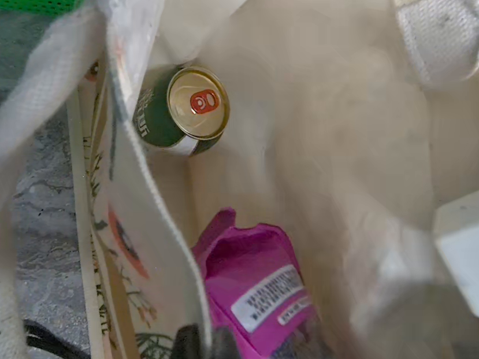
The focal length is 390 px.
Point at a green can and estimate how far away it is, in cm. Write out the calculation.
Location: (182, 109)
Edge pixels: (170, 152), (196, 66)
Span in the image = √((196 - 170)² + (152 - 66)²) = 90 px
Actual span ≈ 6.5 cm
Distance = focal length · actual span / span in the image = 390 · 6.5 / 90 = 28.2 cm
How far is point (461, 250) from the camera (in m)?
0.12
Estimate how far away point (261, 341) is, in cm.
17.2
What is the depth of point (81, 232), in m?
0.34
